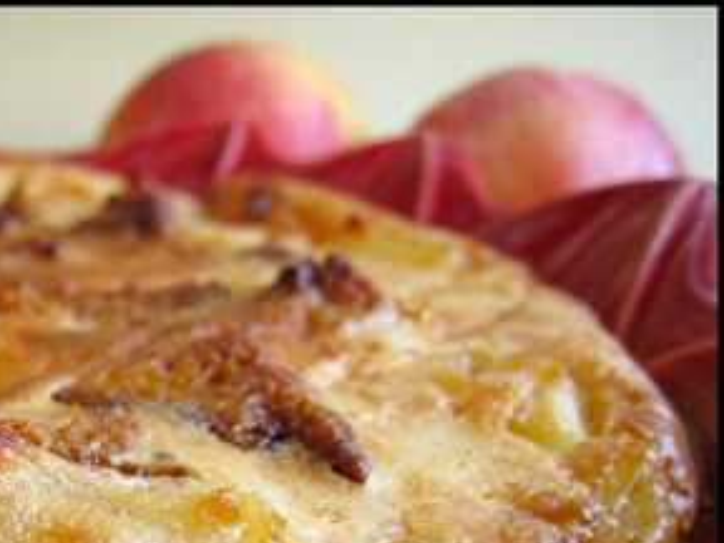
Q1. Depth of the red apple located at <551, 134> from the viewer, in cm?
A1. 60.5 cm

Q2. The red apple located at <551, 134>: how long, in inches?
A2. 2.9 in

